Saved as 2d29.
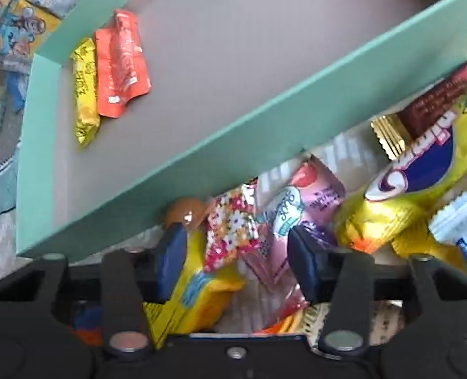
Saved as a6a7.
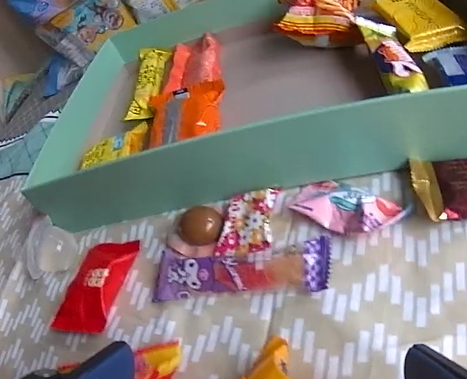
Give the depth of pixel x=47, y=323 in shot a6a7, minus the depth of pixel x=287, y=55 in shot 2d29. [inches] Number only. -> 2.8
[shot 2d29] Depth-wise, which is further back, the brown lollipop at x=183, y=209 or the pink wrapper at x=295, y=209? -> brown lollipop
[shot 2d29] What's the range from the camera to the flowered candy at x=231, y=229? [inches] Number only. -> 7.6
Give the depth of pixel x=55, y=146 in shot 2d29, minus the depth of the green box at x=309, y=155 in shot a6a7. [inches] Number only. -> 3.4
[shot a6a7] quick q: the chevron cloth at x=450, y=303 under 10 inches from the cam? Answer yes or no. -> yes
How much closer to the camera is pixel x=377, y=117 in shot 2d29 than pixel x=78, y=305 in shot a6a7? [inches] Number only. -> 3.5
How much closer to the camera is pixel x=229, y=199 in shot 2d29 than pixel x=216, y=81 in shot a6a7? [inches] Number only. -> 6.3
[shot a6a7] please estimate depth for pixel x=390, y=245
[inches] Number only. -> 8.9
